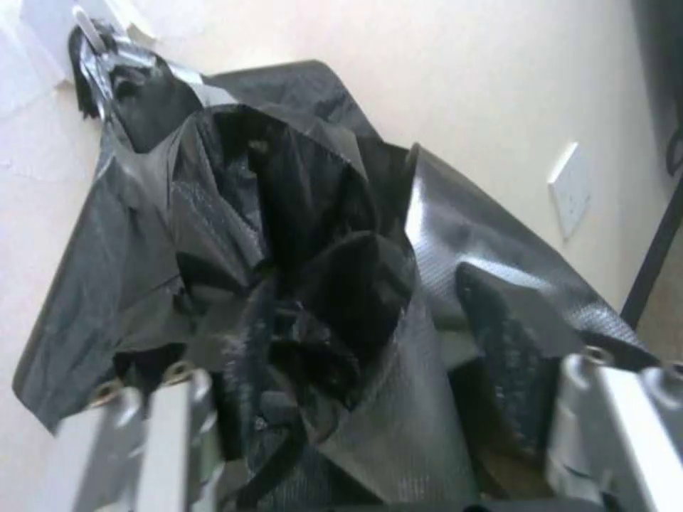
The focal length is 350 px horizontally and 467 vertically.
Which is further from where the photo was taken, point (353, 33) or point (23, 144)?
point (353, 33)

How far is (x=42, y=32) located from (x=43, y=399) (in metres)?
0.181

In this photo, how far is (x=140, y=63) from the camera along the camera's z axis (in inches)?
8.94

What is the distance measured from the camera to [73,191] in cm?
24.8

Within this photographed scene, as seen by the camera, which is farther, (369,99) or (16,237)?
(369,99)

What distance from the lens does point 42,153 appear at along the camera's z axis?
0.782 feet

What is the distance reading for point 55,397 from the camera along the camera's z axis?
0.195m

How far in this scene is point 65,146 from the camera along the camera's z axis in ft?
0.800

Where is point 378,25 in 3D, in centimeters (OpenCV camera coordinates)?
(3.8, -17.5, 34.4)

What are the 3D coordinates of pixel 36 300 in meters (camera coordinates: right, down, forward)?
(-0.216, 0.022, 0.244)

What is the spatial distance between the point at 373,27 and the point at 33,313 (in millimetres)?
338

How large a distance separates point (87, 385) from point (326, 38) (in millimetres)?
276

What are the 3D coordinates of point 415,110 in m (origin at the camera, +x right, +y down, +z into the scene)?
(0.080, -0.119, 0.367)

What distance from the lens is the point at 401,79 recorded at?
0.357 metres

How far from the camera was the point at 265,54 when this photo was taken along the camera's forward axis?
29.8cm

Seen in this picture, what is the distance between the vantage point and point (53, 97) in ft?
0.781

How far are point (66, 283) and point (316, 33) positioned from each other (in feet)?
0.809

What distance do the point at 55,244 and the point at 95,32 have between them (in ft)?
0.378

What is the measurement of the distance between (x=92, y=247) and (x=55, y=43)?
0.384 ft

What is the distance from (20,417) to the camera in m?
0.246
